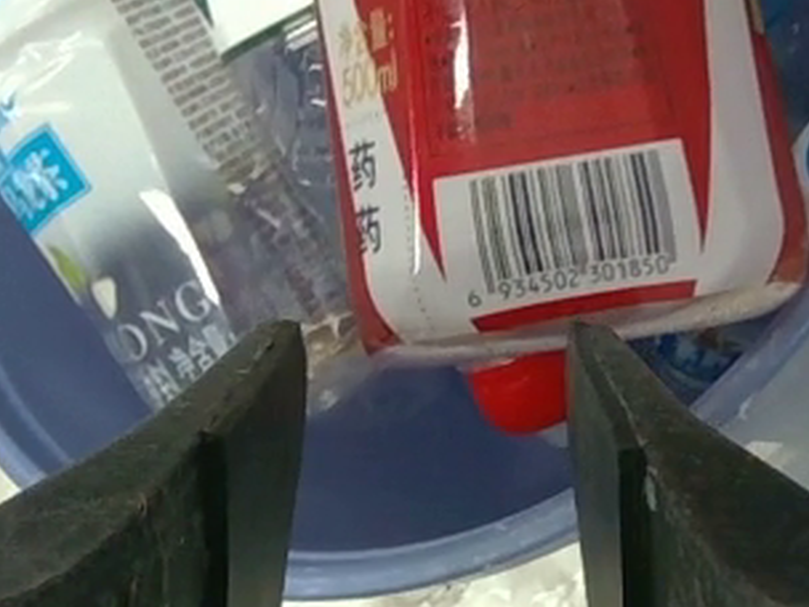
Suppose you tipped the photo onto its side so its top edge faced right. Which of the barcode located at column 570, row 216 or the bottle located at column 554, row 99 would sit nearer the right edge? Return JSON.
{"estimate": "the bottle"}
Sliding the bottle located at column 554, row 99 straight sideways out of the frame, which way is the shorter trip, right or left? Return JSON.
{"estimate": "right"}
